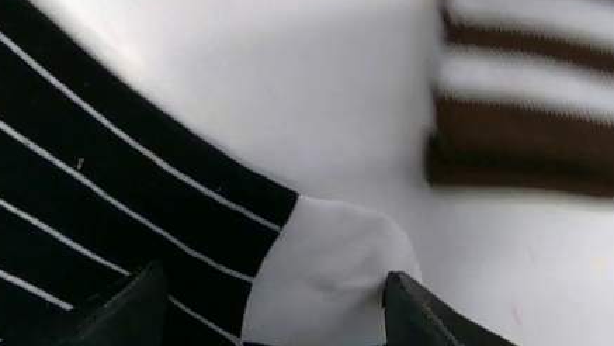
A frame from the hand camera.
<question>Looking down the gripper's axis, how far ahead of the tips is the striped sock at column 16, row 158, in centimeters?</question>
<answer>Approximately 1.8 centimeters</answer>
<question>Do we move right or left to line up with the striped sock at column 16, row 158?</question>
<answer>Left</answer>
